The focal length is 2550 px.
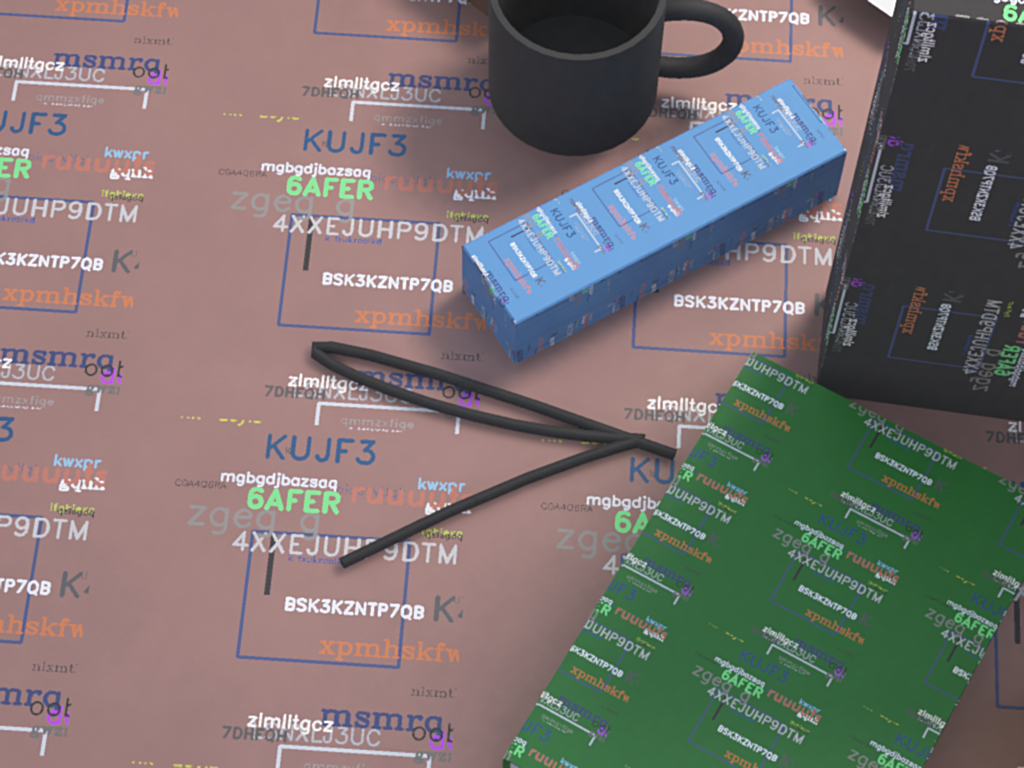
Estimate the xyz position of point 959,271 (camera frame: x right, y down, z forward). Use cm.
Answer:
(17.7, -4.5, 101.2)

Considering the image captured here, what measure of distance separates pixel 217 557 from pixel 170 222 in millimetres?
168

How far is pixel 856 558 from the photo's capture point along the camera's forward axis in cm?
105.1

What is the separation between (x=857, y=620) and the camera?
103.9cm

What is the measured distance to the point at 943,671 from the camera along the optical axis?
102.9cm

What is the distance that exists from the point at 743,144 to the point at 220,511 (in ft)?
0.926

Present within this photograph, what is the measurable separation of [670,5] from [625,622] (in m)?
0.283

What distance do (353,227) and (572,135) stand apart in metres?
0.108

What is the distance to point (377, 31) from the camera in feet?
3.962

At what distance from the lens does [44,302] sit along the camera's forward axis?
3.735 ft

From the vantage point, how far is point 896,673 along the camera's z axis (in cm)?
102.8

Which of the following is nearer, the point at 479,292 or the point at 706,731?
the point at 706,731

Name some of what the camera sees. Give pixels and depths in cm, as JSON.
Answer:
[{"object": "box", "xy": [651, 220], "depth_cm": 111.6}]

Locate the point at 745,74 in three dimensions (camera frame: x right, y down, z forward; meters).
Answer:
(0.110, -0.145, 1.198)

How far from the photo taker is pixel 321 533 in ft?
3.570

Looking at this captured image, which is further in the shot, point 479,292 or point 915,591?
point 479,292

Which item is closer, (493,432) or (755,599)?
(755,599)

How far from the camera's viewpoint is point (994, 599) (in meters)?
1.044
